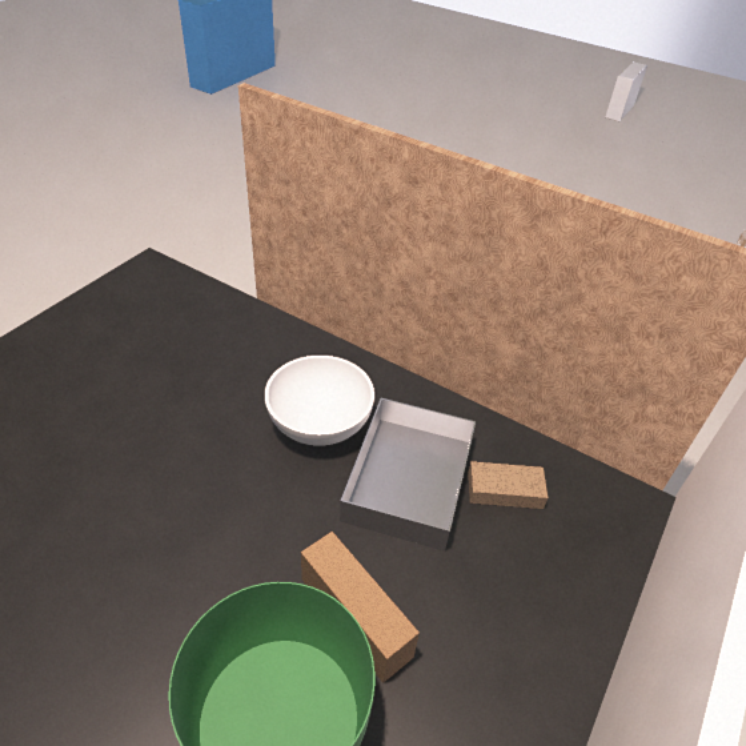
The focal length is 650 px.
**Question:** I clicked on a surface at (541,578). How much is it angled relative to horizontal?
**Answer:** Roughly 0°.

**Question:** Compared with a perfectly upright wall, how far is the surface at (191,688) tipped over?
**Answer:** Roughly 7°.

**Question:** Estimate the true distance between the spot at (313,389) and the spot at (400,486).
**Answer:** Roughly 0.222 m.

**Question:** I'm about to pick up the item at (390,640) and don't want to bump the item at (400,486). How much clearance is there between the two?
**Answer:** Roughly 0.059 m.

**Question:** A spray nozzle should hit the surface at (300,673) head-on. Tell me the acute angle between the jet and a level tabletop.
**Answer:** Roughly 90°.

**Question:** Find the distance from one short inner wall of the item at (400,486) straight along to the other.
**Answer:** Roughly 0.196 m.

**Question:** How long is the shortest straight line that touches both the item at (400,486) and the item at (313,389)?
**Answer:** Roughly 0.007 m.

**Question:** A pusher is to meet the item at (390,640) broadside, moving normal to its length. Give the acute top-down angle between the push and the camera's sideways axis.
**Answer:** Roughly 42°.

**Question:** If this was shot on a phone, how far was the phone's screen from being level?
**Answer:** Roughly 46°.

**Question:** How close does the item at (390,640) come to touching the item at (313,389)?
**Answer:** Roughly 0.158 m.

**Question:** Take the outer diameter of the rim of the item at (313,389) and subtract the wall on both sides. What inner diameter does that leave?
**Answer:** Roughly 0.155 m.

